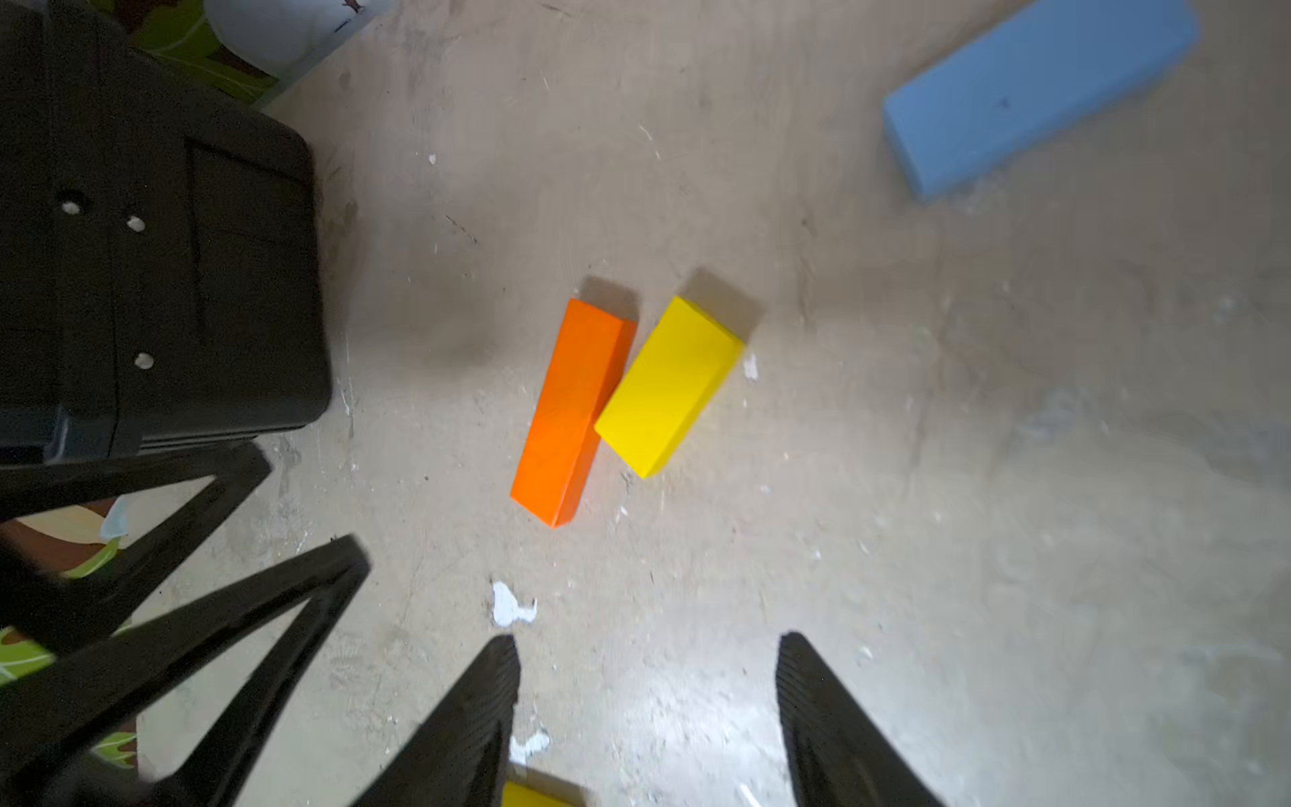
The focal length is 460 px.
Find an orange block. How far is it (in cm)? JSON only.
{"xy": [594, 340], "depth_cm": 18.7}
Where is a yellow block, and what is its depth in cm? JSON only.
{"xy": [688, 357], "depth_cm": 16.6}
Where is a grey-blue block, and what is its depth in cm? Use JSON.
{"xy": [1069, 54], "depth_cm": 11.6}
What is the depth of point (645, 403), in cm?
17.5
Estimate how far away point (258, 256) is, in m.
0.271
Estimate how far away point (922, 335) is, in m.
0.145
